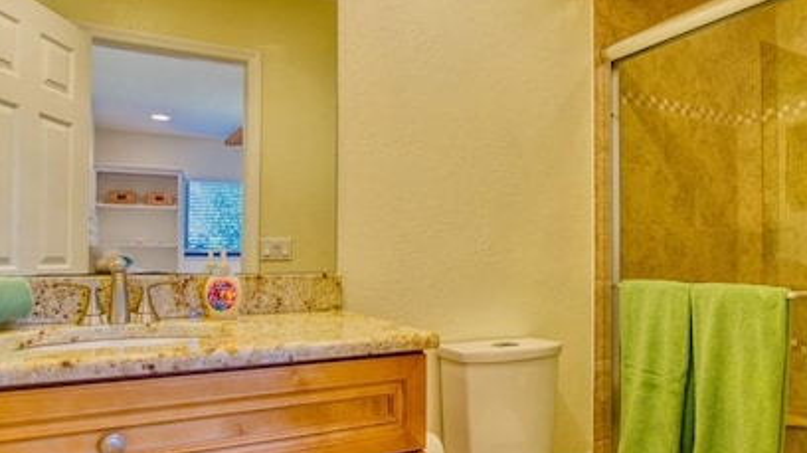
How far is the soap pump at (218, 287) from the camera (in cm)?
129.6
